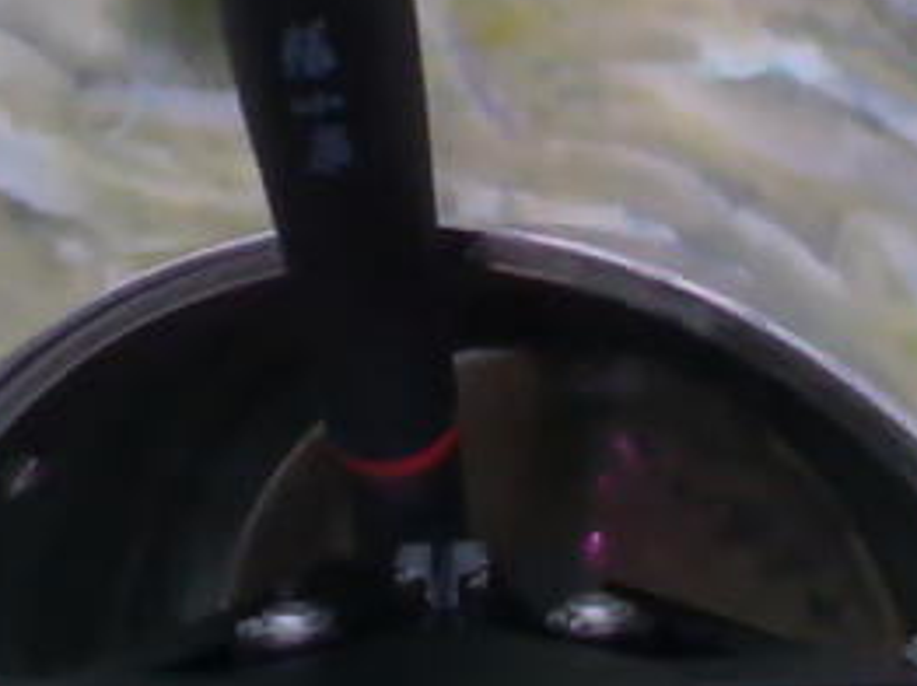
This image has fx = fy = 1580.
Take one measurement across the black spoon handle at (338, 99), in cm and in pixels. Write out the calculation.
Actual span ≈ 2.3 cm
Endpoints: (247, 115), (420, 86)
Span in the image = √((420 − 247)² + (115 − 86)²) = 175 px
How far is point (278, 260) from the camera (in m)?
0.262
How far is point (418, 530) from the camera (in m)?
0.258
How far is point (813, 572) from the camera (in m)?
0.349
